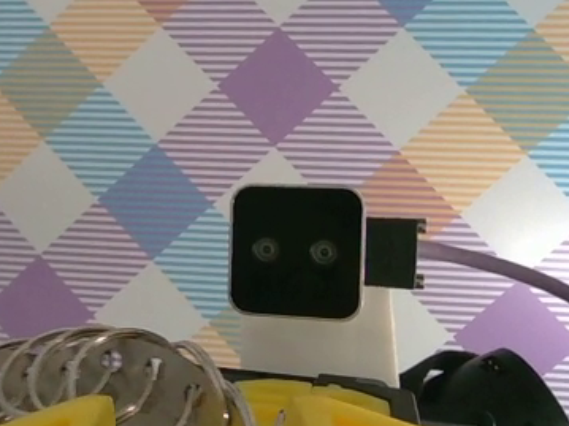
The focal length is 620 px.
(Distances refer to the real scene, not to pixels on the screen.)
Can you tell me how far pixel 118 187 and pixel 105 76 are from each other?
119 mm

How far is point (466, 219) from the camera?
0.654 metres

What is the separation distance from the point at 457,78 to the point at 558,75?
0.096 m

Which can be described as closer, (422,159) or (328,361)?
(328,361)

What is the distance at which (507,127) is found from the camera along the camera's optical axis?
65.0 centimetres

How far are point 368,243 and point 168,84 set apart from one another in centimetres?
48.7

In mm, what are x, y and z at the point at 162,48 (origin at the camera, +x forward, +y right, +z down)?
(641, -129, -174)

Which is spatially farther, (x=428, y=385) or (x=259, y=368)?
(x=428, y=385)

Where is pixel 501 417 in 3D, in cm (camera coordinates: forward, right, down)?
(24.8, 8.0, 7.6)

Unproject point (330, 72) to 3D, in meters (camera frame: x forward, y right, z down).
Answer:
(0.645, 0.046, -0.145)

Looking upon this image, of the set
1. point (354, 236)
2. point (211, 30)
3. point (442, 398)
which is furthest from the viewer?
point (211, 30)

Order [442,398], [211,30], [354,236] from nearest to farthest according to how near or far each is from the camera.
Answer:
[354,236]
[442,398]
[211,30]

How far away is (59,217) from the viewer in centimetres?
64.7

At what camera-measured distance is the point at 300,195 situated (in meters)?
0.196

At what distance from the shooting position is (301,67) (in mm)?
645

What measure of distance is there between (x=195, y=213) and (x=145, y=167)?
0.073 metres

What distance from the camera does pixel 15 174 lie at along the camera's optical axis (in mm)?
644

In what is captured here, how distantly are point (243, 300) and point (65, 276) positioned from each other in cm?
50.5

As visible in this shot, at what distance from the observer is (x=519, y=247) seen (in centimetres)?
65.7

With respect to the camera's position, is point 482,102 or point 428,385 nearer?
point 428,385

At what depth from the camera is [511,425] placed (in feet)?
0.805

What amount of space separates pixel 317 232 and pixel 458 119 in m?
0.491

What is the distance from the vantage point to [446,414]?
0.199 m
